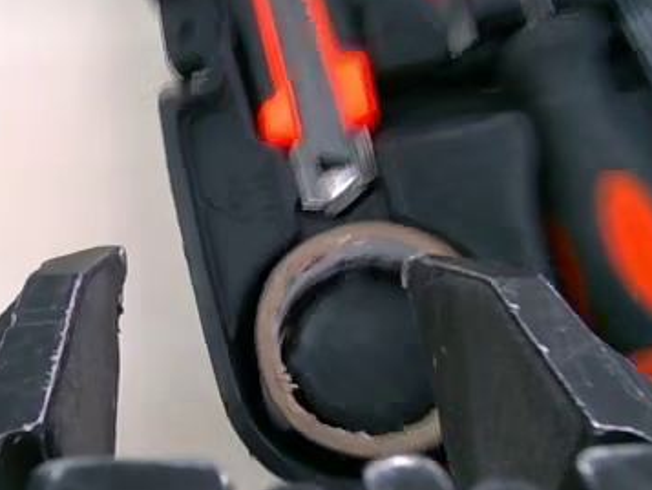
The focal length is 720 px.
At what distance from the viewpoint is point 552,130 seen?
174 mm

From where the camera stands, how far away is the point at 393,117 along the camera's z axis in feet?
0.617

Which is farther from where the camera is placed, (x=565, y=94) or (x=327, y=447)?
(x=565, y=94)

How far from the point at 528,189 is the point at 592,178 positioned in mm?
13

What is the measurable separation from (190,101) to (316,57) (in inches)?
1.35

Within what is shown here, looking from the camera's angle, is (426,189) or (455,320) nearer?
(455,320)

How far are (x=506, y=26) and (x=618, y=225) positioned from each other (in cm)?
6.1

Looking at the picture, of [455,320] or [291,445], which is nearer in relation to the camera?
[455,320]

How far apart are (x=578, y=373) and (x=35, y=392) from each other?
5.1 centimetres

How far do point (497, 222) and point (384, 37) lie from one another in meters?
0.060

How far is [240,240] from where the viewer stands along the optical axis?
0.165 metres

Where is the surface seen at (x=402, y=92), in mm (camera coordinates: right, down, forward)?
(20, -40, 194)

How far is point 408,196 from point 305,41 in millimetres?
51

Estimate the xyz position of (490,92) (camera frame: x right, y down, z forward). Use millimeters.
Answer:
(41, -39, 189)

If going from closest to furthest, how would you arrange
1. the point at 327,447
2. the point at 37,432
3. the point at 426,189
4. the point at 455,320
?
the point at 37,432
the point at 455,320
the point at 327,447
the point at 426,189

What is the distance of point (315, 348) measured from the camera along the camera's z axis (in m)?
0.158

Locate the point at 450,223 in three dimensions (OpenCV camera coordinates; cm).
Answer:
(2.7, -0.5, 16.7)

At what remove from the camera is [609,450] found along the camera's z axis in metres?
0.065

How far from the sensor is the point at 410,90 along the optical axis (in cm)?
19.4

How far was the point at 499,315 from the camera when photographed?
0.269ft

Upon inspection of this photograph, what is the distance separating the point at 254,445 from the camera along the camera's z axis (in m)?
0.140

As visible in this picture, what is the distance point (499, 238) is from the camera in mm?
163

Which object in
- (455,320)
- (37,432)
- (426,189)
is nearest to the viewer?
(37,432)
